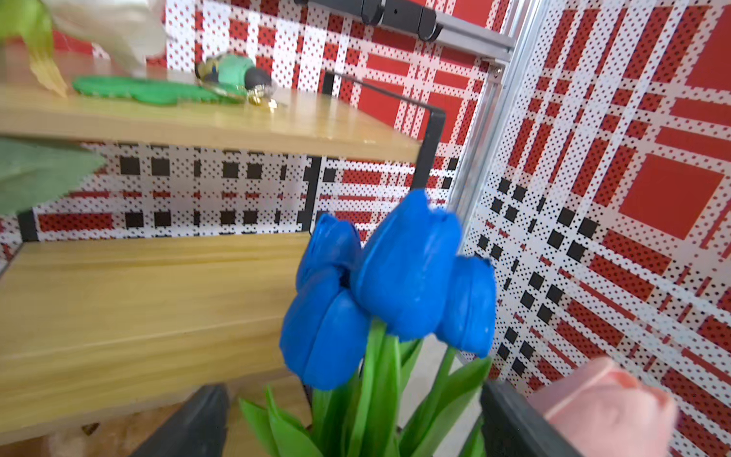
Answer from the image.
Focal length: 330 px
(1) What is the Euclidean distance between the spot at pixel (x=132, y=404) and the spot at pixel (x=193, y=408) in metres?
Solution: 0.179
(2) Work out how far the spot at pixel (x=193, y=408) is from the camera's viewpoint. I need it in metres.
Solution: 0.081
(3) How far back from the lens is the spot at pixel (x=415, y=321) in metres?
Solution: 0.112
